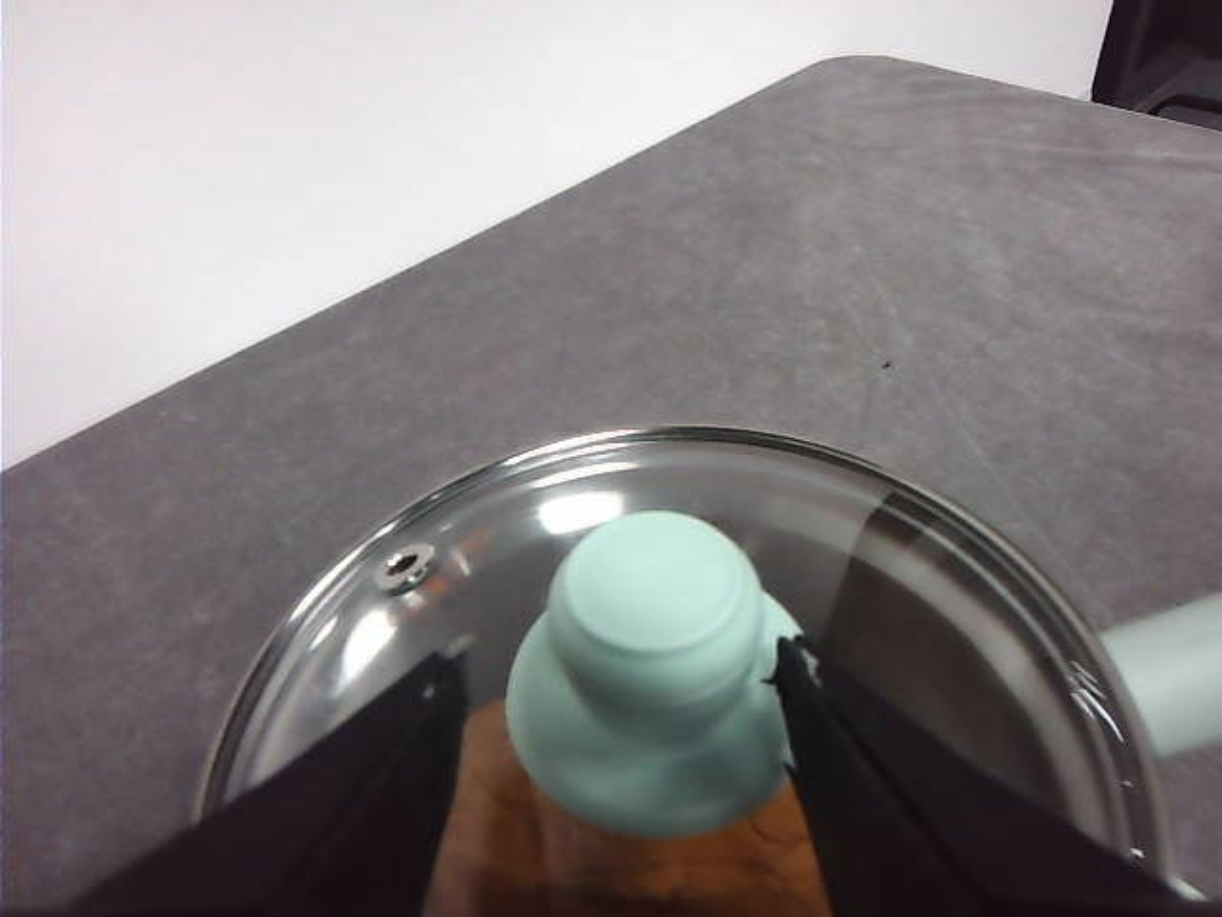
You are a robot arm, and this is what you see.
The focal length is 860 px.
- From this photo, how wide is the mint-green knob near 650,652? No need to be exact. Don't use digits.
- Four centimetres
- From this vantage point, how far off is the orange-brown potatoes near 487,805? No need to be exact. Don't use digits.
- Fifteen centimetres
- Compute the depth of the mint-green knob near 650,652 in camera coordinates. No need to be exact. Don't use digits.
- Eleven centimetres
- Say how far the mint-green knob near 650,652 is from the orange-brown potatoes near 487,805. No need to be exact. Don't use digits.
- Six centimetres
